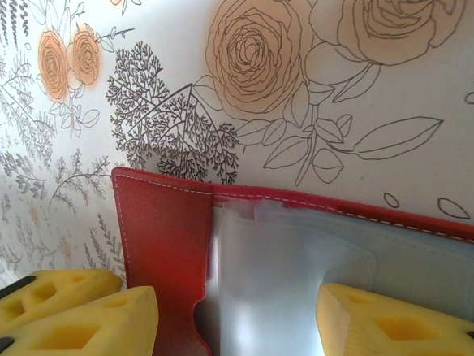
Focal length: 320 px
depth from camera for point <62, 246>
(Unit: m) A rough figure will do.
0.24 m.
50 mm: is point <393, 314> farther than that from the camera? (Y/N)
Y.
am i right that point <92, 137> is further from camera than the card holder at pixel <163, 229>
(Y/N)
Y.
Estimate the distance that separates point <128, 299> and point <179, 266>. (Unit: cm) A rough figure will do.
Around 5 cm, point to point.
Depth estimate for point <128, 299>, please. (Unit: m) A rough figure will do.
It's 0.08 m away.
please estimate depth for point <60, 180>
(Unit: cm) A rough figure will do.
Maybe 21 cm.
